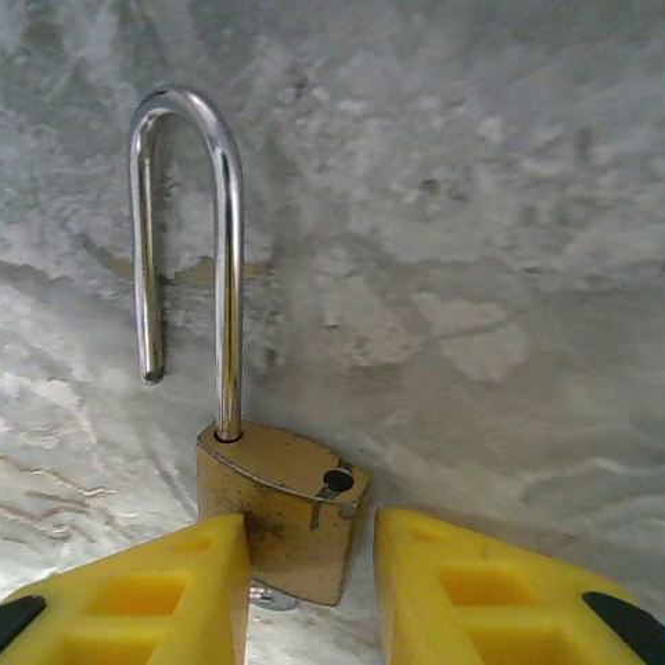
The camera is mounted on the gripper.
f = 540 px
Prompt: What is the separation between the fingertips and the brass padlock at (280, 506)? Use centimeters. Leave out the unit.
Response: 1.1

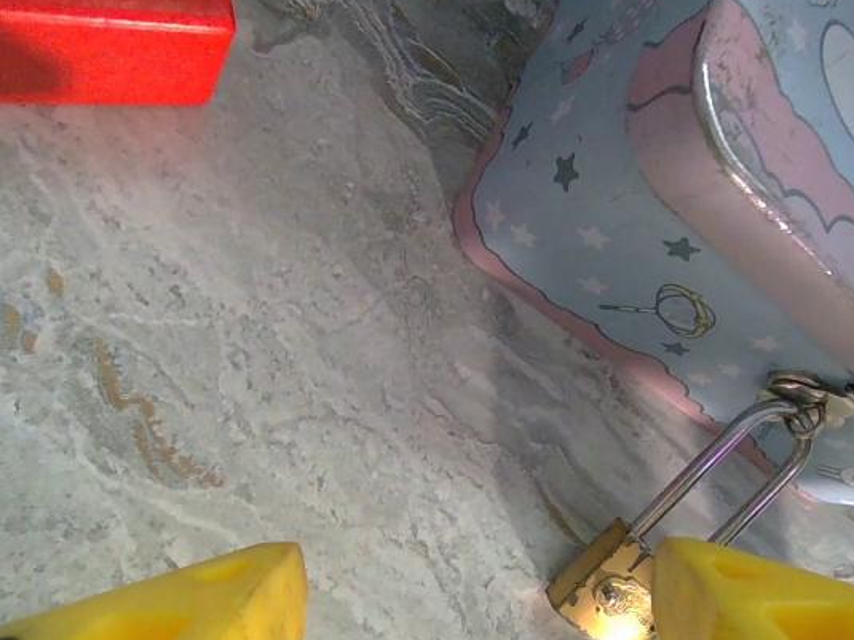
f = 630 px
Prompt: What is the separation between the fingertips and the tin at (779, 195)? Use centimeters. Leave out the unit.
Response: 7.2

